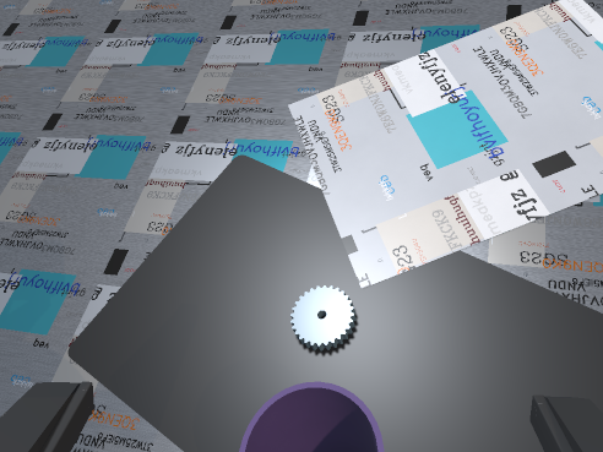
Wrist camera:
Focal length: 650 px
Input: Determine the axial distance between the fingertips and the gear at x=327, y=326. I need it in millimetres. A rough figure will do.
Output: 302 millimetres.
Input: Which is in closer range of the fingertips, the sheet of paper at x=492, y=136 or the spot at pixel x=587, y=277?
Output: The spot at pixel x=587, y=277.
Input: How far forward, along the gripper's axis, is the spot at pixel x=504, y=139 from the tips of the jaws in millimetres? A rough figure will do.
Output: 413 millimetres.
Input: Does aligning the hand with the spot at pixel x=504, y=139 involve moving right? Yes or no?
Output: Yes.
